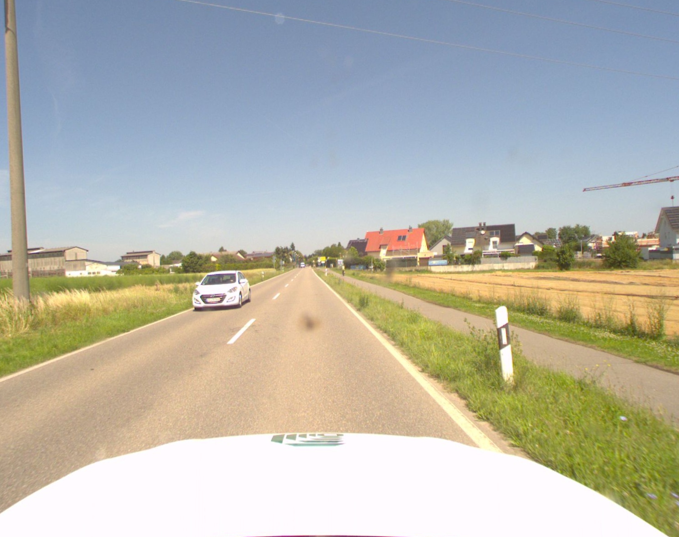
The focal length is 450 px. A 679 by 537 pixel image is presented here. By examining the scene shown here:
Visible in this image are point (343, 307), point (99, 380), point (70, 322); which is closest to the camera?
point (99, 380)

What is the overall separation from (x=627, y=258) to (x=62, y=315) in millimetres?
93309

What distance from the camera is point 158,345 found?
8805 millimetres

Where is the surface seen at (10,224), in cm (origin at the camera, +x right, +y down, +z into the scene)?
(-879, -115, 1112)

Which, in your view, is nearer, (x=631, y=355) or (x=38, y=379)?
(x=38, y=379)

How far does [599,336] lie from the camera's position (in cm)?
1099

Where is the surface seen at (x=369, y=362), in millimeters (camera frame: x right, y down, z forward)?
(419, 1431, 6926)

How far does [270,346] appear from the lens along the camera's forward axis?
8286 millimetres

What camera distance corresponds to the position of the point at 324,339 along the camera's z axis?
30.0 ft

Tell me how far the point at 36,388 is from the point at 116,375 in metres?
1.03

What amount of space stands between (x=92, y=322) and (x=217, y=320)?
3810mm

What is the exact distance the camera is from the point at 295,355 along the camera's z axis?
298 inches

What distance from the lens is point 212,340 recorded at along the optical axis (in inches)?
354

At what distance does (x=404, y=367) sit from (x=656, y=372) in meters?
4.57

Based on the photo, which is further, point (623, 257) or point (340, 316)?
point (623, 257)

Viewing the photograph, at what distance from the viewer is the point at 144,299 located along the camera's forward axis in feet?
60.2

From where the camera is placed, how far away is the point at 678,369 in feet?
26.5

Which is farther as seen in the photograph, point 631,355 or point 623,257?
point 623,257

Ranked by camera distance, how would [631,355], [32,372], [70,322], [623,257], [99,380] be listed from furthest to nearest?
[623,257] > [70,322] > [631,355] > [32,372] > [99,380]

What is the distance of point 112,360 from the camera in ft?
24.7

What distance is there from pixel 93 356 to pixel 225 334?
2.73 metres

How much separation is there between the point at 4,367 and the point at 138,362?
216 cm

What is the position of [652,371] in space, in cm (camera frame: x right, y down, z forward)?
(518, 171, 798)
